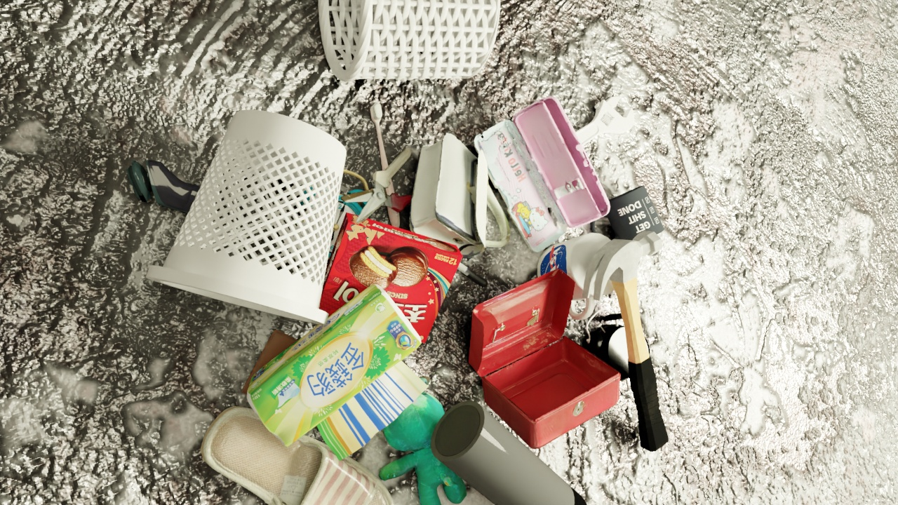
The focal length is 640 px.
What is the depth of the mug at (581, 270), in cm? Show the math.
Opposite edges: (581, 235), (581, 319)
Real span ≈ 12.5 cm
Span in the image = 319 - 235 = 84 px
Depth = focal length * real span / span in the image = 640 * 12.5 / 84 = 95.2 cm
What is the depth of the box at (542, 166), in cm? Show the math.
Opposite edges: (517, 112), (580, 226)
Real span ≈ 19.6 cm
Span in the image = sqrt((580 - 517)^2 + (226 - 112)^2) = 130 px
Depth = focal length * real span / span in the image = 640 * 19.6 / 130 = 96.5 cm
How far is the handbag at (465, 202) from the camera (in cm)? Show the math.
Opposite edges: (461, 142), (461, 252)
Real span ≈ 15.5 cm
Span in the image = 252 - 142 = 110 px
Depth = focal length * real span / span in the image = 640 * 15.5 / 110 = 90.2 cm
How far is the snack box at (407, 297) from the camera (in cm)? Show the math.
Opposite edges: (331, 256), (448, 292)
Real span ≈ 15.7 cm
Span in the image = sqrt((448 - 331)^2 + (292 - 256)^2) = 122 px
Depth = focal length * real span / span in the image = 640 * 15.7 / 122 = 82.4 cm
